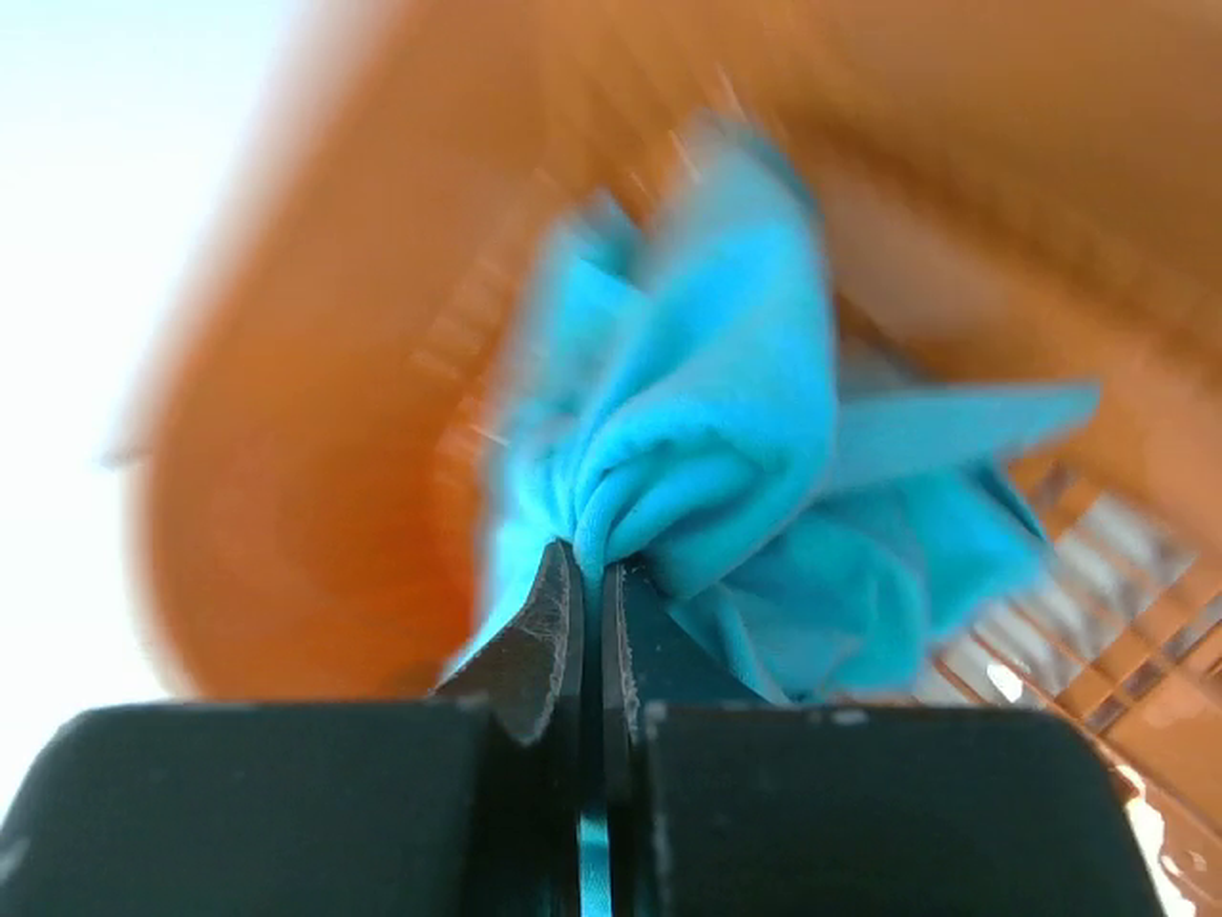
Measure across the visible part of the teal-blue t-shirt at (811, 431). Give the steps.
True size ≈ 19.6 cm
Edge pixels: (505, 383), (999, 461)
Apparent size = √((999 − 505)² + (461 − 383)²) = 500 px
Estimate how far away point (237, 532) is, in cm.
25.1
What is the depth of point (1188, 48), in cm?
15.2
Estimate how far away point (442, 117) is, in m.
0.23
